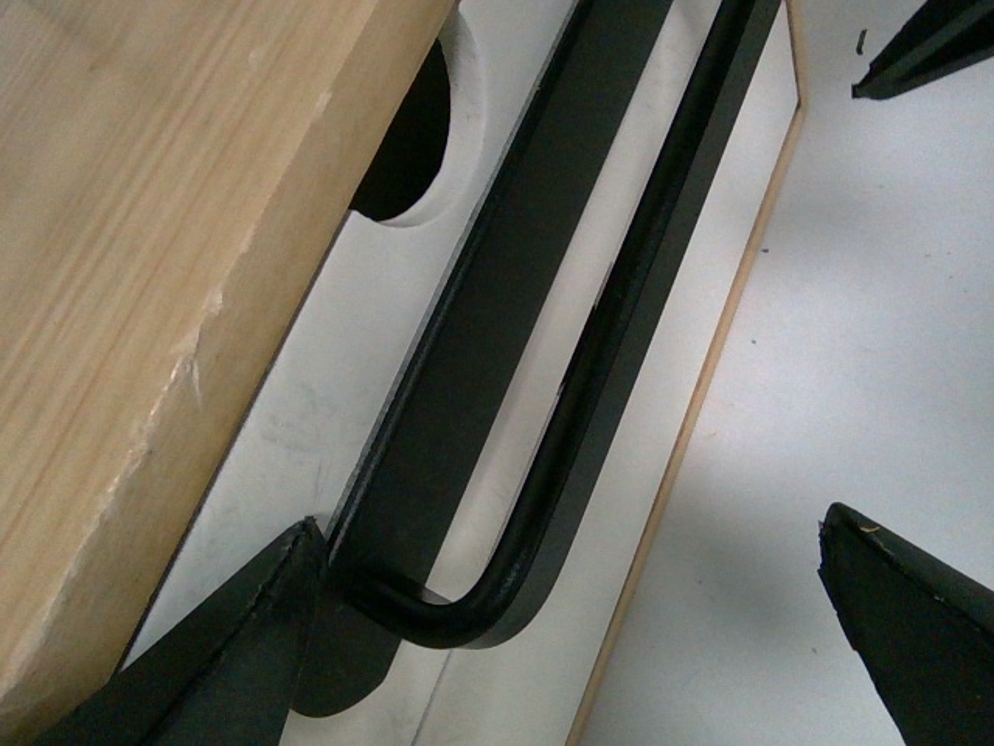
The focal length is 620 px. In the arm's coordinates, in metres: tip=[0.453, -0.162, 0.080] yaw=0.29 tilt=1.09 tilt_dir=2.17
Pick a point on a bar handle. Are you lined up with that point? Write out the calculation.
Bar handle: at (468, 614)
Spot straight below the gripper: (550, 512)
Error right in the picture ≈ -0.012 m
Error up in the picture ≈ -0.015 m
Picture right, in the arm's axes = (cos(yaw), sin(yaw)) = (cos(0.29), sin(0.29)) = (0.958, 0.286)
Picture up, in the arm's axes = (-sin(yaw), cos(yaw)) = (-0.286, 0.958)
Move = error right * picture right + error up * picture up = -0.012 * (0.958, 0.286) + (-0.015) * (-0.286, 0.958) = (-0.007, -0.018) m
Target = tip + move = (0.453, -0.162) + (-0.007, -0.018) = (0.446, -0.180) m
Distance to move = sqrt((-0.007)^2 + (-0.018)^2) = 0.019 m
Lined up (within 0.02 m)? 0.019 < 0.02, so yes
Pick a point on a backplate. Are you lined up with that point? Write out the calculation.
Backplate: at (452, 468)
Spot straight below the gripper: (550, 512)
Error right in the picture ≈ -0.020 m
Error up in the picture ≈ 0.012 m
Picture right, in the arm's axes = (cos(yaw), sin(yaw)) = (cos(0.29), sin(0.29)) = (0.958, 0.286)
Picture up, in the arm's axes = (-sin(yaw), cos(yaw)) = (-0.286, 0.958)
Move = error right * picture right + error up * picture up = -0.020 * (0.958, 0.286) + 0.012 * (-0.286, 0.958) = (-0.023, 0.006) m
Target = tip + move = (0.453, -0.162) + (-0.023, 0.006) = (0.430, -0.156) m
Distance to move = sqrt((-0.023)^2 + 0.006^2) = 0.024 m
Lined up (within 0.02 m)? 0.024 >= 0.02, so no
